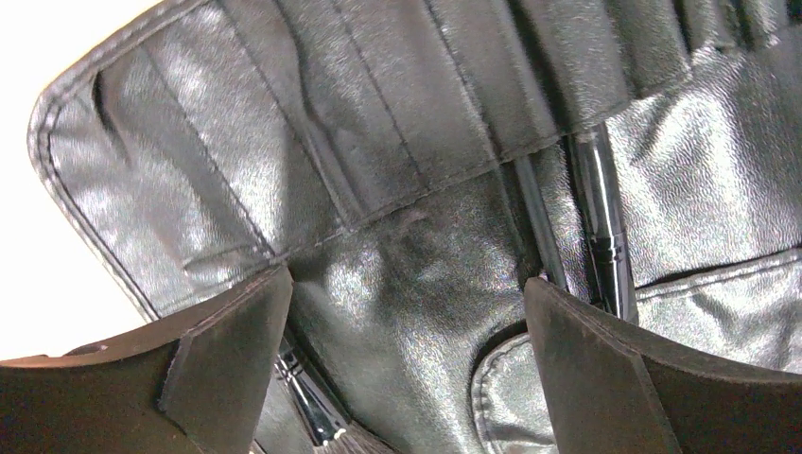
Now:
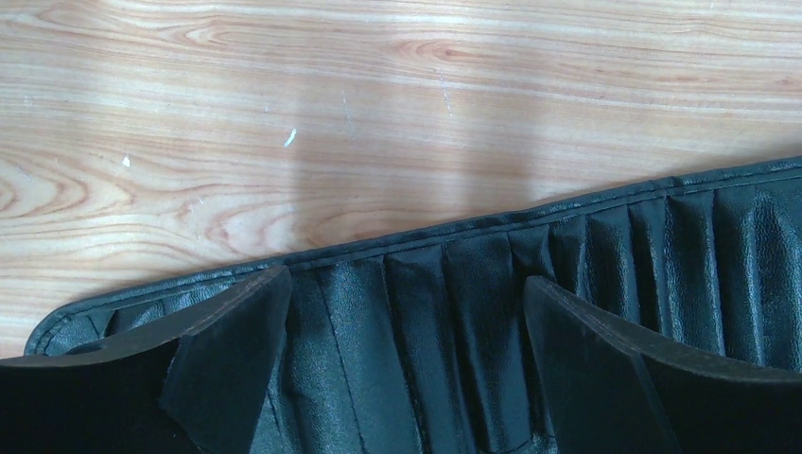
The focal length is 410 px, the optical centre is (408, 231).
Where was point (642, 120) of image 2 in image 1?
out of view
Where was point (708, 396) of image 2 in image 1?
on the gripper
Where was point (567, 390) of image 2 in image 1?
on the gripper
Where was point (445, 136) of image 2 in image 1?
out of view
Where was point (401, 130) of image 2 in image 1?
out of view
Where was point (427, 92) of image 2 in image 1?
out of view
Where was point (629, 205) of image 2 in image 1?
out of view
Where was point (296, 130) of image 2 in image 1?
out of view
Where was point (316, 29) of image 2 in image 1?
out of view
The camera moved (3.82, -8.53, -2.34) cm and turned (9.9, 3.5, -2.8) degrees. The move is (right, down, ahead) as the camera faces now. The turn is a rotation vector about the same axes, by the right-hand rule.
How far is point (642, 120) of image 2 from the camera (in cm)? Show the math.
Match in image 1: out of view, so can't triangulate
Depth ~ 14.3 cm
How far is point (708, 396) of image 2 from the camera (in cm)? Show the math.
Match in image 1: it moves with the camera, so can't triangulate
Depth ~ 5.7 cm
